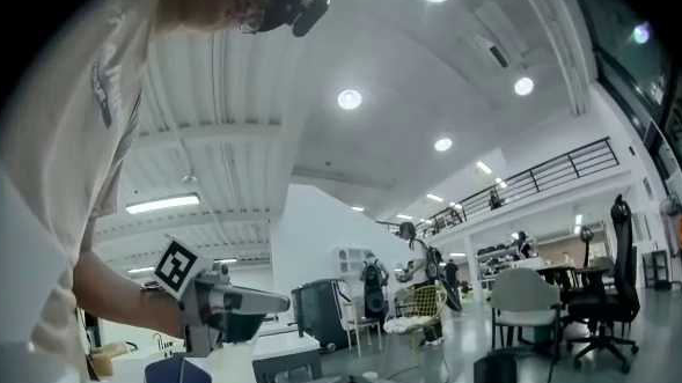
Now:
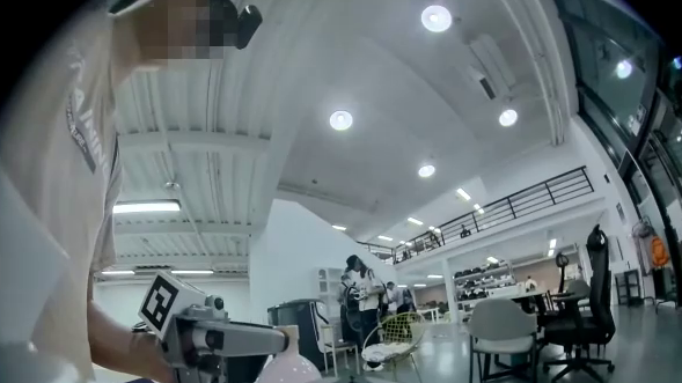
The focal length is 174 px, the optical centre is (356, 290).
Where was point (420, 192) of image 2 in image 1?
[438, 168]
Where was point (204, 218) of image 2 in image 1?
[223, 208]
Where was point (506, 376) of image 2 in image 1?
[529, 352]
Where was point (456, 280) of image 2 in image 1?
[480, 258]
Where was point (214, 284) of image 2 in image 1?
[238, 271]
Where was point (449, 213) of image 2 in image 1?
[470, 188]
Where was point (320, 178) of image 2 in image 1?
[333, 160]
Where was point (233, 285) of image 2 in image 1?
[256, 271]
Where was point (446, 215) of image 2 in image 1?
[466, 190]
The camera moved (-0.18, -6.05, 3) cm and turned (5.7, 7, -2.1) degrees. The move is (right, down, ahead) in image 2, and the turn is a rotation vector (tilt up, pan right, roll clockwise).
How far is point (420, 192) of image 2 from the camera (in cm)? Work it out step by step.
Same point in image 1: (438, 168)
Lens distortion: too large to triangulate
Depth ≈ 600.4 cm
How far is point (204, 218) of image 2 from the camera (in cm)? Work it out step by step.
Same point in image 1: (223, 208)
Lens distortion: too large to triangulate
Depth ≈ 226.2 cm
